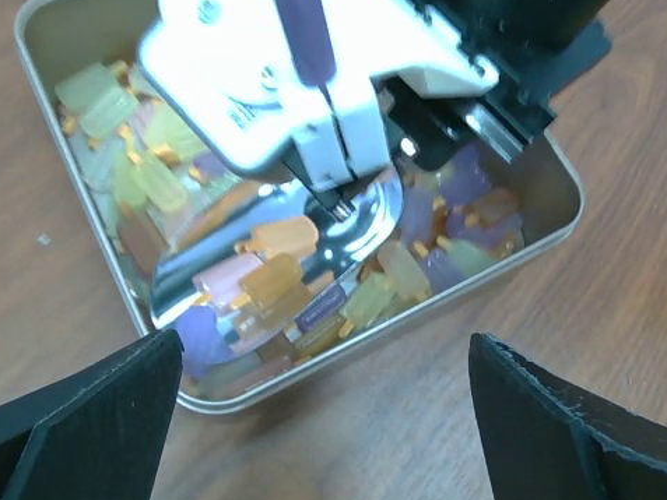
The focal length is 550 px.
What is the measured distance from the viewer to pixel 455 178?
26.9 cm

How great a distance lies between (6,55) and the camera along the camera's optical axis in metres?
0.277

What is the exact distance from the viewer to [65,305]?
0.238 m

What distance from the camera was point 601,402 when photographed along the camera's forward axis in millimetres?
94

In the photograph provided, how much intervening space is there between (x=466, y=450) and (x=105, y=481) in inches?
6.86

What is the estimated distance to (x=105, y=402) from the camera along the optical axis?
103 millimetres

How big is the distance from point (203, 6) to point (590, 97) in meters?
0.281

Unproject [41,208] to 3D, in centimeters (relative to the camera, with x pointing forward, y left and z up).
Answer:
(25.2, 13.3, 1.9)

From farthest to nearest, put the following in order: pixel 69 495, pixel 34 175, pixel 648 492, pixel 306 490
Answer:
1. pixel 34 175
2. pixel 306 490
3. pixel 69 495
4. pixel 648 492

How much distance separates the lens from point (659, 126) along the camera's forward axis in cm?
32.0

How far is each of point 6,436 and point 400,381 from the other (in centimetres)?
18.5

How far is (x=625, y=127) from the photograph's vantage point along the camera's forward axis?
316 millimetres

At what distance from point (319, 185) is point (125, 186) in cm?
15.3

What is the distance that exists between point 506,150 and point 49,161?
0.699ft

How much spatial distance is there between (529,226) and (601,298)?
56 mm

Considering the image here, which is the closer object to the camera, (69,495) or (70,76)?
(69,495)

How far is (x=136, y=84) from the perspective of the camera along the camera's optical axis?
0.263 meters

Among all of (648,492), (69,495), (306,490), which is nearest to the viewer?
(648,492)

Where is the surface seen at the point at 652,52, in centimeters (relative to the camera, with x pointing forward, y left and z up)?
(34.1, -20.6, 12.8)

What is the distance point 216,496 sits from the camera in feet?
0.717

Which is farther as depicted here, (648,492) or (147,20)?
(147,20)

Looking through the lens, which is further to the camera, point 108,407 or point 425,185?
point 425,185

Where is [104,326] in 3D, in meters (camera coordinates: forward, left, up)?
(0.237, 0.098, -0.033)
